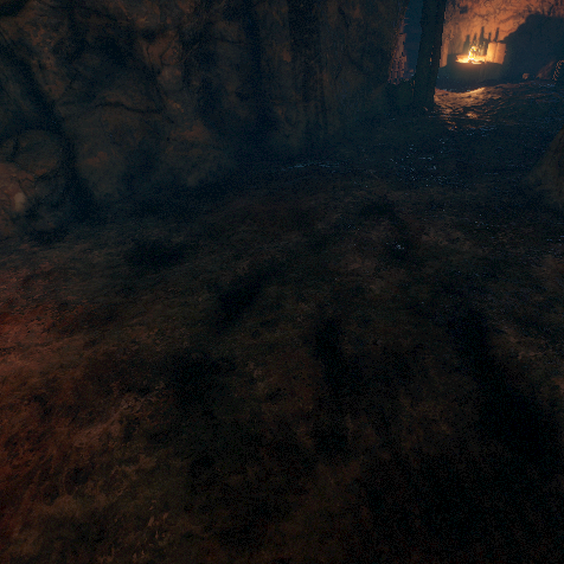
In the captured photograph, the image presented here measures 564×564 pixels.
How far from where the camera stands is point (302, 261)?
5.30m

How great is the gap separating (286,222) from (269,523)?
4424 mm

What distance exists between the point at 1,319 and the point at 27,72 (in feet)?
16.5

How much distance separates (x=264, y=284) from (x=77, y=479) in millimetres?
2766

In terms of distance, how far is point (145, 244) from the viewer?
6.13 m

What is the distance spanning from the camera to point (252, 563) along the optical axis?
244 cm

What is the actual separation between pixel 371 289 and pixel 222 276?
6.41ft

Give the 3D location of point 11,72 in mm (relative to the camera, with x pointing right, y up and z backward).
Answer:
(-4913, 3807, -7039)

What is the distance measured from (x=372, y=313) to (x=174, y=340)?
2.24 metres

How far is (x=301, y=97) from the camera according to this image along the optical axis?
8207 millimetres

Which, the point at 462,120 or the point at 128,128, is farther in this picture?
the point at 462,120

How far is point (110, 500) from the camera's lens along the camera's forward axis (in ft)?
9.63

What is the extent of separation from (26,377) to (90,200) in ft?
14.5

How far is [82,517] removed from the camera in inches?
114

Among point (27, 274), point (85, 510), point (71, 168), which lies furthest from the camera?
point (71, 168)

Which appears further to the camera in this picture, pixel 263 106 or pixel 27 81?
pixel 263 106

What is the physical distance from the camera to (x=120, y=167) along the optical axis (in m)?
7.63

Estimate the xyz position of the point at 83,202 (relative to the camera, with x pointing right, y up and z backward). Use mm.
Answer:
(-3879, 1572, -7546)

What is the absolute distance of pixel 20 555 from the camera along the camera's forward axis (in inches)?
108

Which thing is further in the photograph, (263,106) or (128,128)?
(263,106)

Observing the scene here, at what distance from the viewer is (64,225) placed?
6.94 m

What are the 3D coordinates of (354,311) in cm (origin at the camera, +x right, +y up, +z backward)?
(85, -33, -435)

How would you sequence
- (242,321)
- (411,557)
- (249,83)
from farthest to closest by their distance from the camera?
1. (249,83)
2. (242,321)
3. (411,557)
